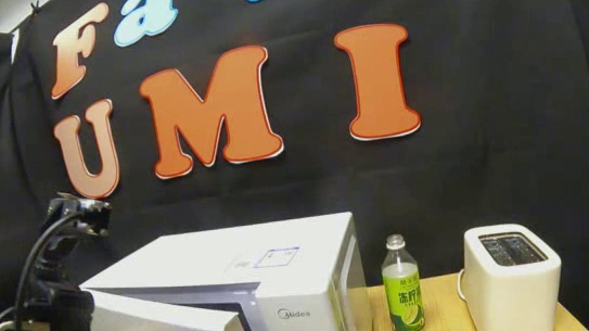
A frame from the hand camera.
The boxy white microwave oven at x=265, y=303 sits 312 mm from the camera.
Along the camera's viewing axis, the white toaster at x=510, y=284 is 374 mm out.
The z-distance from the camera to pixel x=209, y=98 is 835 mm.
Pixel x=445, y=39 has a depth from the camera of 719 mm.
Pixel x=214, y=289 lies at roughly 355 mm from the camera.
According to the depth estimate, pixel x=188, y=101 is 846 mm from the camera.
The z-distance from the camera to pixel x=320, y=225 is 533 mm.
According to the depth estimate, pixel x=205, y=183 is 856 mm from the camera.
